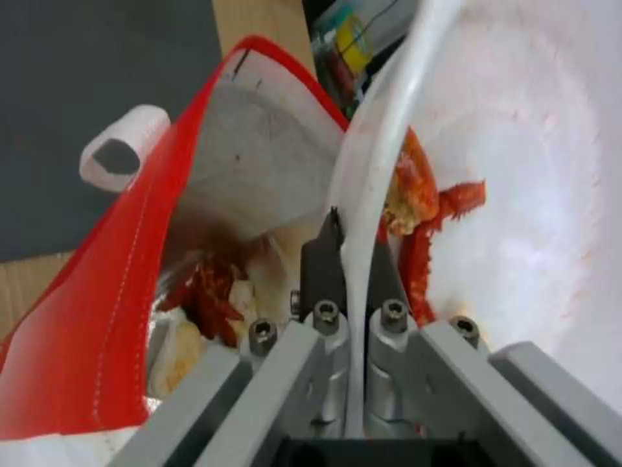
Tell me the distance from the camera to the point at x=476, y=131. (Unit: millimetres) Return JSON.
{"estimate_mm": 179}
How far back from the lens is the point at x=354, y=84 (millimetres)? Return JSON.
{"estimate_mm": 1009}
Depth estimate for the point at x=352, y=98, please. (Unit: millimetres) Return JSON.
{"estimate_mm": 1058}
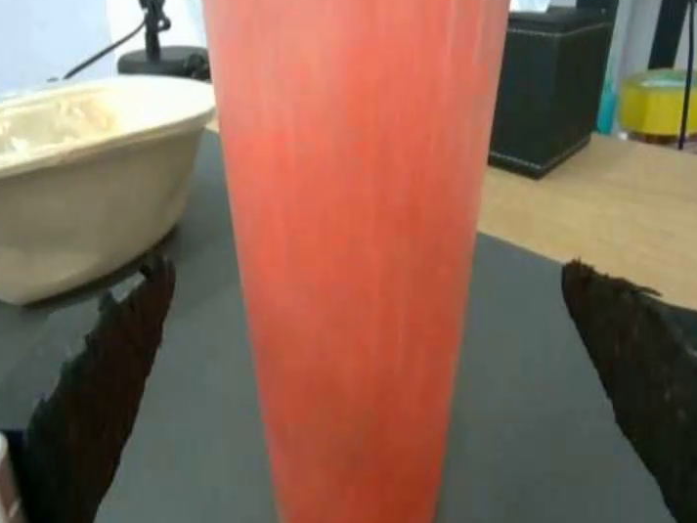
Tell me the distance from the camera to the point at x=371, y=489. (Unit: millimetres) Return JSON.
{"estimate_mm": 131}
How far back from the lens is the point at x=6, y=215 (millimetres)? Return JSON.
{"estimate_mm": 215}
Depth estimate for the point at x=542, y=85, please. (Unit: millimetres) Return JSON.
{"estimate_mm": 386}
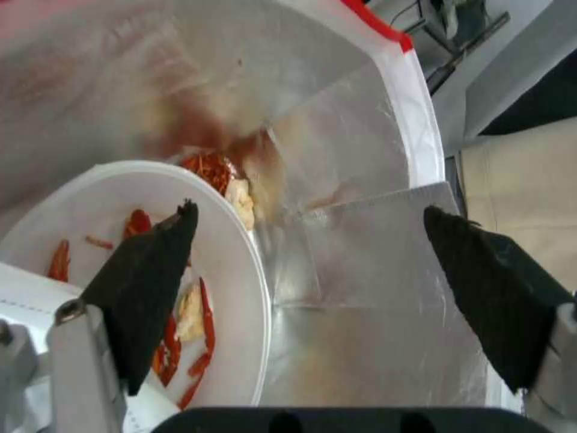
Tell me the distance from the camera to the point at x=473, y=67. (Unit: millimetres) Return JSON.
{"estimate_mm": 2196}
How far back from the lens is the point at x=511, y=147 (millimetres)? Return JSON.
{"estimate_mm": 737}
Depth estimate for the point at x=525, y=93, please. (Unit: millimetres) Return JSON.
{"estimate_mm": 1176}
